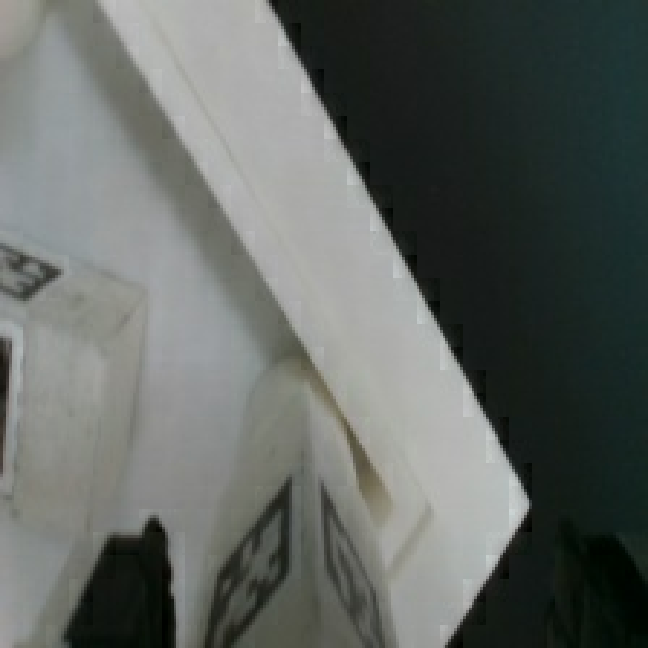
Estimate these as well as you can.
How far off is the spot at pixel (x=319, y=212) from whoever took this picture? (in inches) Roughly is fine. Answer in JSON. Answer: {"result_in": 4}
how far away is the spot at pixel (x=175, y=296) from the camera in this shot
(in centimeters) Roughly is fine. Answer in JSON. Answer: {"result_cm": 13}
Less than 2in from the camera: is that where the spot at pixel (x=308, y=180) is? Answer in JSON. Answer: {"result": false}
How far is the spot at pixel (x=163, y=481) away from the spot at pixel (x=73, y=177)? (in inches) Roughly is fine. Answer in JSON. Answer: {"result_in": 2}
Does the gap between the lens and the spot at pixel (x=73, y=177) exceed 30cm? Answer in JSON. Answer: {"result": false}
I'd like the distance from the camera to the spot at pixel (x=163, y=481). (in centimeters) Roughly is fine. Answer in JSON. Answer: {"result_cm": 14}
